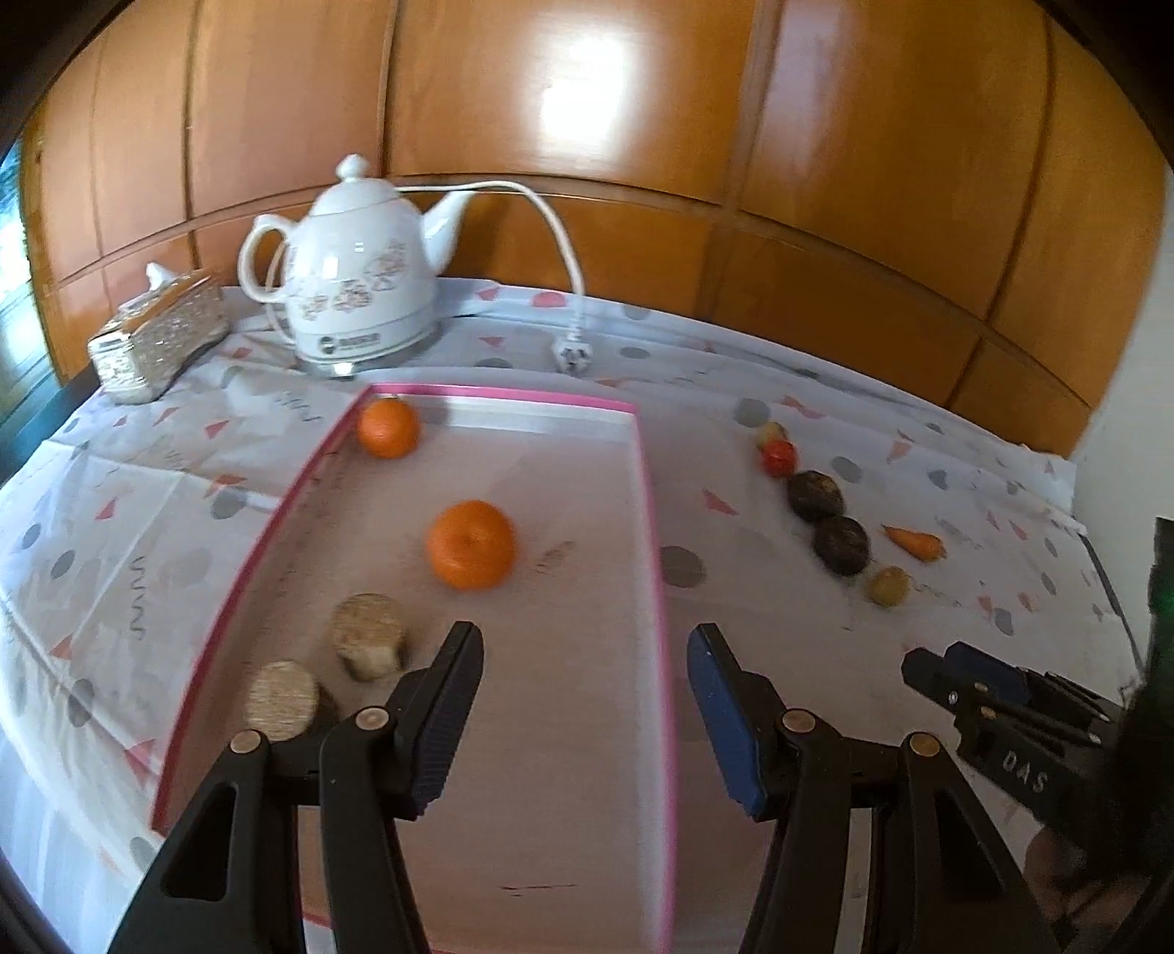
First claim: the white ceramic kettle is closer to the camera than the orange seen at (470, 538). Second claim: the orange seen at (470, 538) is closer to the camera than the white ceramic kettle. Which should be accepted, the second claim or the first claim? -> The second claim
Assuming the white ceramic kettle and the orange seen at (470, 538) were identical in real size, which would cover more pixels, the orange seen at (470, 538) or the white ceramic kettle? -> The orange
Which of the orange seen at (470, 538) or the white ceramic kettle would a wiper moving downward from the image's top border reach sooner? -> The white ceramic kettle
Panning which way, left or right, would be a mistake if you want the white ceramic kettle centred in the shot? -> Right
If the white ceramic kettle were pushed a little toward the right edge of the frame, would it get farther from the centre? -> No
